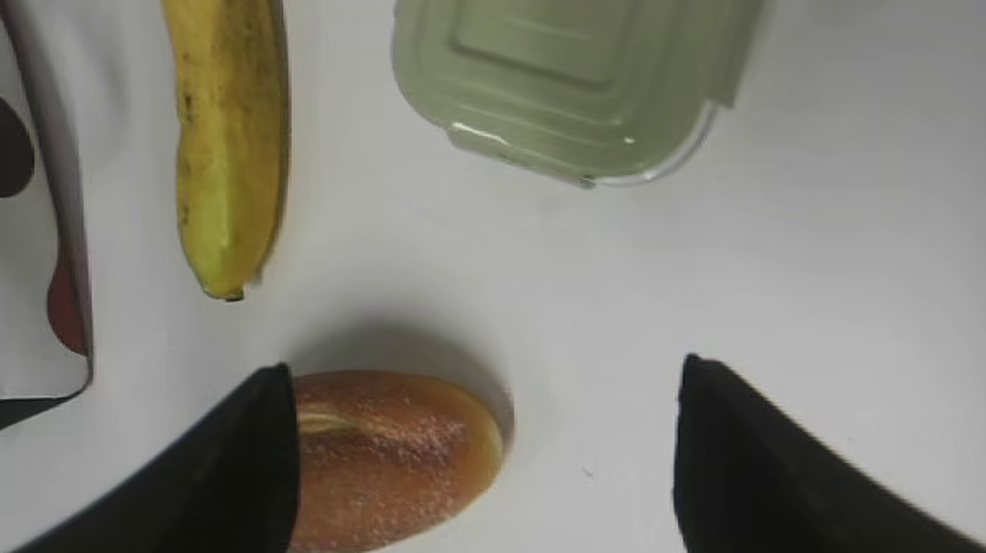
If the camera's axes are x right, y down, z forward, what are the coordinates of the bread relative to the camera, in centimetres?
(-3.2, 6.7, 27.4)
